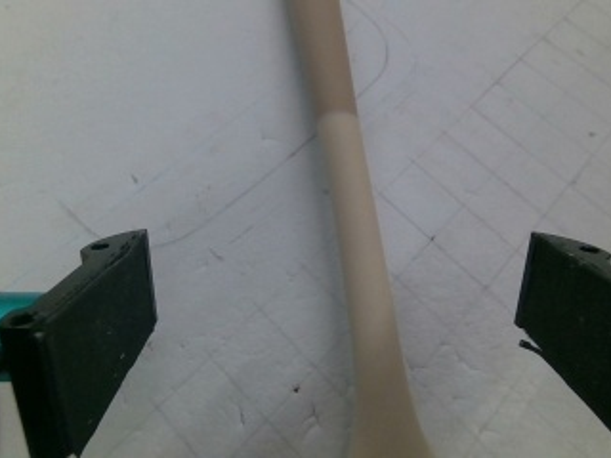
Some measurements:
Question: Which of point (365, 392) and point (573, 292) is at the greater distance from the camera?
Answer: Point (365, 392).

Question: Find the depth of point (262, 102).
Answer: About 0.156 m.

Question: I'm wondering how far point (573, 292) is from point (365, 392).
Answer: About 0.065 m.

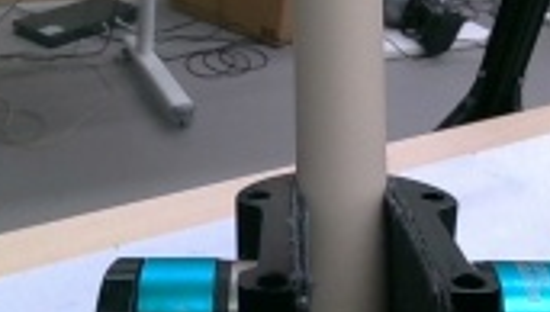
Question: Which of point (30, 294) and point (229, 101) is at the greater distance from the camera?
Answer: Point (229, 101).

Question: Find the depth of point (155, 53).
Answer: About 2.411 m.

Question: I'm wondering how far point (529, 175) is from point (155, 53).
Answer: About 1.844 m.

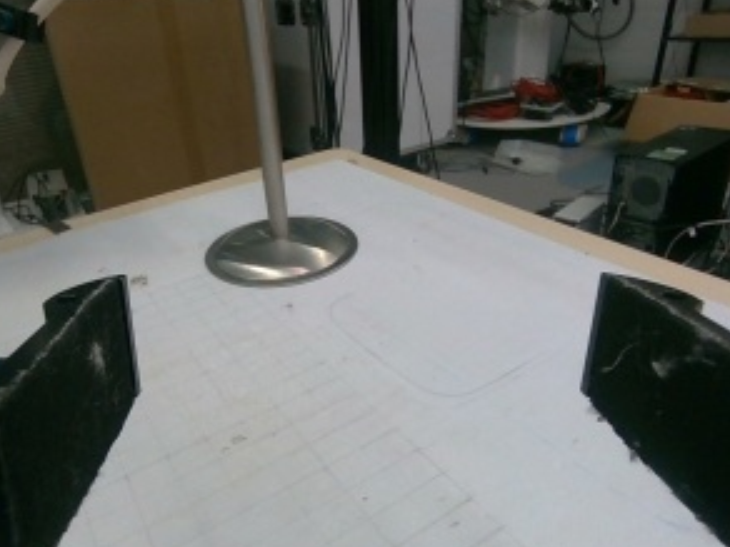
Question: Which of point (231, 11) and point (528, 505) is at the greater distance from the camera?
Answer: Point (231, 11).

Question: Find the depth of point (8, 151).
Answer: About 2.243 m.

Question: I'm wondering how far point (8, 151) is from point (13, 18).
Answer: About 2.268 m.

